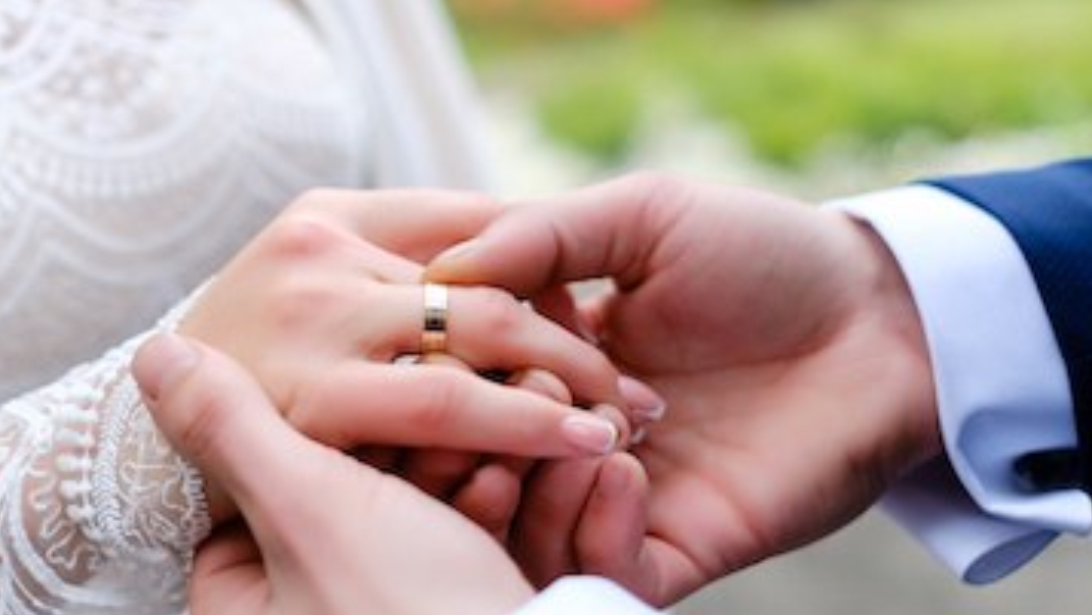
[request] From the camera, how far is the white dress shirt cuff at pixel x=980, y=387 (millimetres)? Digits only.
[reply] 621
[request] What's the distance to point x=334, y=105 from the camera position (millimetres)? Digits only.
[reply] 712
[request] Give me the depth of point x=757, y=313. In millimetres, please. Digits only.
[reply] 637
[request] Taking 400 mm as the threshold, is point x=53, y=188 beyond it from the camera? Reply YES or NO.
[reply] YES
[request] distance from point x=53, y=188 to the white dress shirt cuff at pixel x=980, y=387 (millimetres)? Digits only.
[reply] 250
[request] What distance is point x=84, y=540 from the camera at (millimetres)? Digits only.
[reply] 579
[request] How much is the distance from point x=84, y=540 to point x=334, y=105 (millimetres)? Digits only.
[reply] 185
